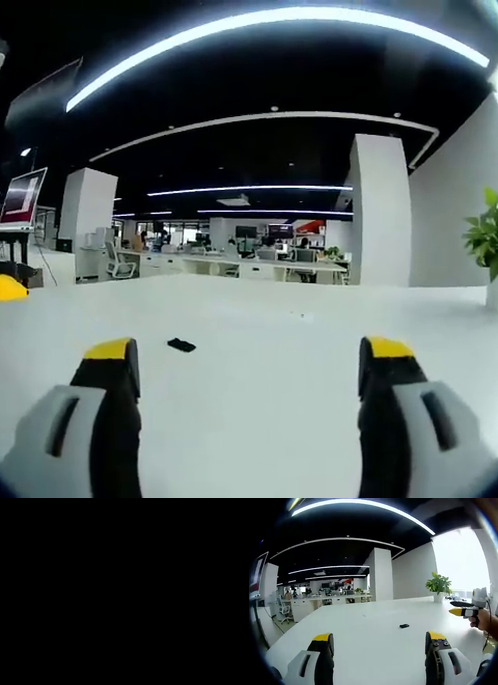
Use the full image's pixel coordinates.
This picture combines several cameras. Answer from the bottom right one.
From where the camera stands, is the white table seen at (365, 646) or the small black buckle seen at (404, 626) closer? The white table
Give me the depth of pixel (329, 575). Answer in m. Approx. 4.406 meters
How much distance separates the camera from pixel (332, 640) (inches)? Approx. 3.6 inches
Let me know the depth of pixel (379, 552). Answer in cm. Approx. 260.8 centimeters
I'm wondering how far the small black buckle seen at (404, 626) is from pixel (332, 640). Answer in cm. Approx. 30.0 centimeters
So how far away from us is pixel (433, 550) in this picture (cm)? Approx. 175.7 centimeters
